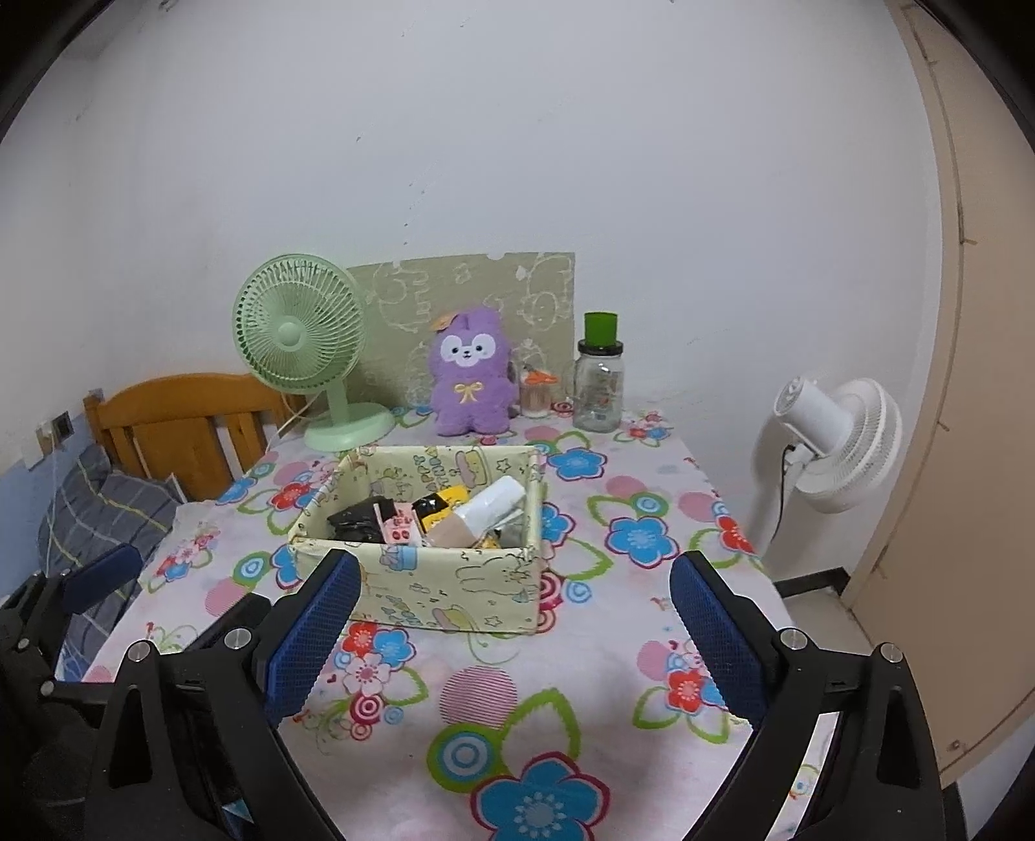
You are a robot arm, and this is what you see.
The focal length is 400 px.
If a reach ended at the purple plush toy near column 472, row 395 instead of the green fan near column 299, row 331, which way must the arm go to fix it, left or right?
=> Left.
Which of the green fan near column 299, row 331 or the purple plush toy near column 472, row 395 does not have the other one to its right, from the camera's view?
=> The purple plush toy.
